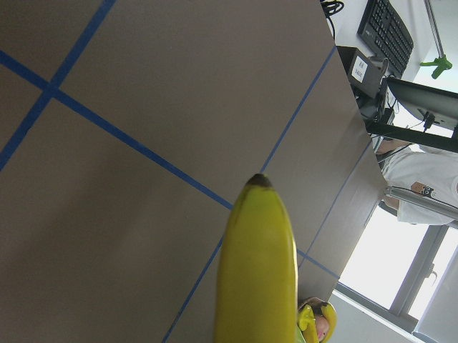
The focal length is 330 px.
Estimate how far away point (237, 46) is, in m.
0.489
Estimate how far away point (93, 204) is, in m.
0.406
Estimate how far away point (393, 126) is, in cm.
106.8
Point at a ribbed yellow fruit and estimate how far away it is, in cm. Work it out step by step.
Location: (256, 289)
Edge pixels: (220, 258), (295, 258)
Span in the image = 295 − 220 = 75 px
Real span ≈ 3.1 cm
Depth = focal length × real span / span in the image = 330 × 3.1 / 75 = 13.6 cm
